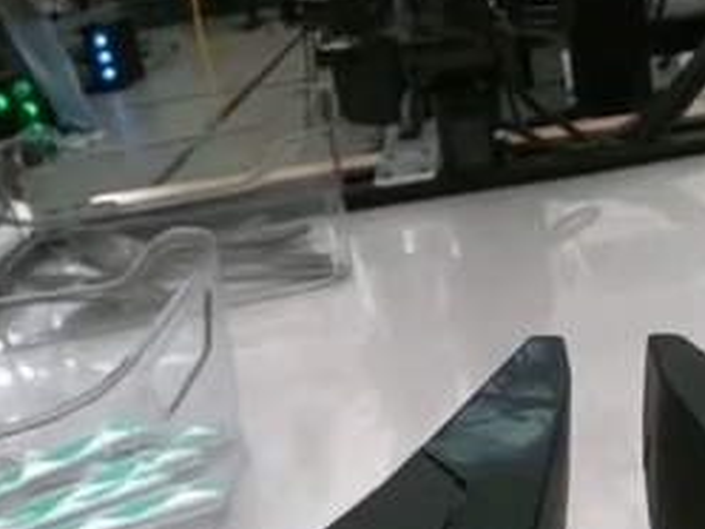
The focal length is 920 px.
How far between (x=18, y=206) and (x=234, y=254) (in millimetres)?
176

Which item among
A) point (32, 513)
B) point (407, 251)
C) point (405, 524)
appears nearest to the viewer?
point (405, 524)

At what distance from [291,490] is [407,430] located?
2.37 inches

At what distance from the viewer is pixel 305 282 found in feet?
2.062

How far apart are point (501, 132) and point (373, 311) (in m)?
0.257

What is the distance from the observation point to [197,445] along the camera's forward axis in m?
0.461

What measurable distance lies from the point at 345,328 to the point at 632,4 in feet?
1.756

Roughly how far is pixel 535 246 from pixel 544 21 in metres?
0.148

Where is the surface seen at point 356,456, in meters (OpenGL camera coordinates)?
(0.004, -0.088, -0.435)

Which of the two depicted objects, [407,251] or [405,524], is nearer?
[405,524]

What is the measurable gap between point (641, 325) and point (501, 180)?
26.8 cm

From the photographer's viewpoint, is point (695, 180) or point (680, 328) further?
point (695, 180)

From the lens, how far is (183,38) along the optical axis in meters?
4.269

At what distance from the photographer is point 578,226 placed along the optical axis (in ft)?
2.049

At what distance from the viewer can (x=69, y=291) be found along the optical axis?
0.667 meters

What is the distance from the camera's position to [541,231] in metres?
0.628

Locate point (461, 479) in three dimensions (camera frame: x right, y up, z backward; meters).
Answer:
(0.008, -0.016, -0.070)

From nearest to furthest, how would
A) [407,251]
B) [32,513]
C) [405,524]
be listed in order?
[405,524] < [32,513] < [407,251]

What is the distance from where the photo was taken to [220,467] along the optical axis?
1.459 feet

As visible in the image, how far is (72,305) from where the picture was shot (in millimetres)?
668

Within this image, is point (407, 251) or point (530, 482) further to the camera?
point (407, 251)

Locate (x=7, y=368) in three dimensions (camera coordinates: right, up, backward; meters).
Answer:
(-0.203, -0.061, -0.601)

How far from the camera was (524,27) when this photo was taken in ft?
1.911
